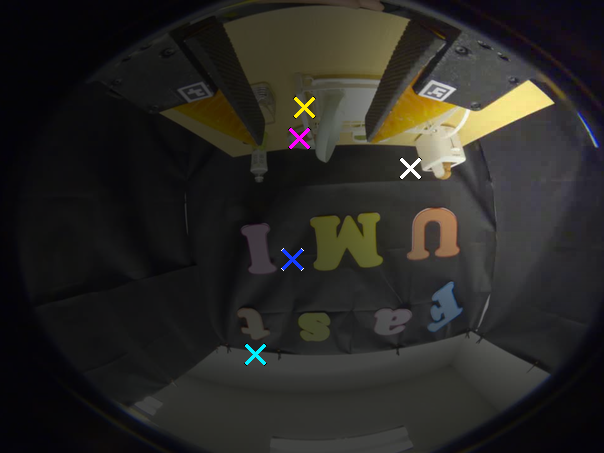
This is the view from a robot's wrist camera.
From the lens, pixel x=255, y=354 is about 1171 mm away.
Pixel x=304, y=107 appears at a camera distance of 357 mm.
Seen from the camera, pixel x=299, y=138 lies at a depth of 698 mm.
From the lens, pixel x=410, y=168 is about 899 mm away.
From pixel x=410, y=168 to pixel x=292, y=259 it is 826 mm.
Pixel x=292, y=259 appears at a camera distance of 1041 mm.
